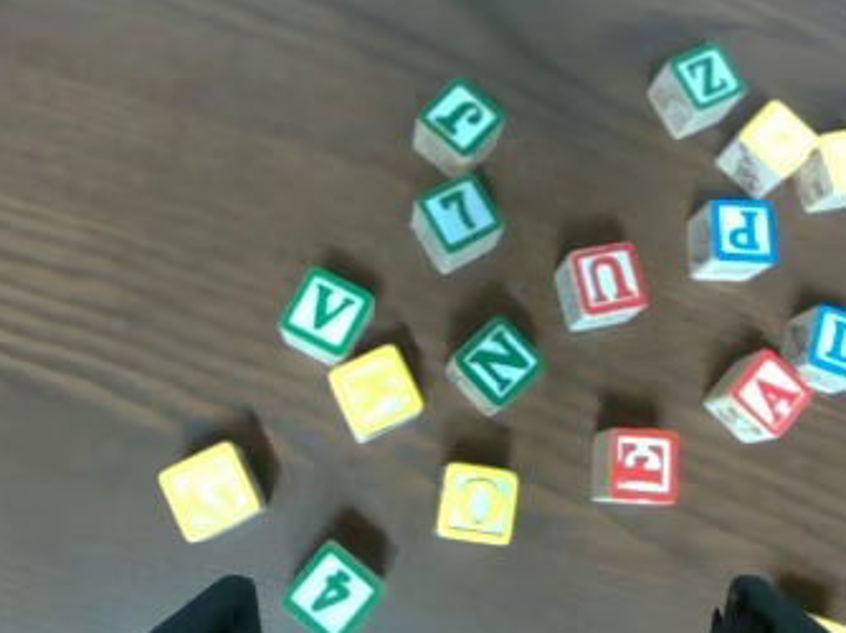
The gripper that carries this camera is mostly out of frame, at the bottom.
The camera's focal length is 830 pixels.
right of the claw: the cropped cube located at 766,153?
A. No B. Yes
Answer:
B
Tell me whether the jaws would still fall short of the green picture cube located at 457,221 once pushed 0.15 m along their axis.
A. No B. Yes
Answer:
B
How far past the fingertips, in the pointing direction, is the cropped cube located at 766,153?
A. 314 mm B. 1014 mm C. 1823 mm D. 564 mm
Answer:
A
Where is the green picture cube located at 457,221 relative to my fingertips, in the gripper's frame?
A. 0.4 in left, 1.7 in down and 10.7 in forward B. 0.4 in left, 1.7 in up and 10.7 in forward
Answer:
A
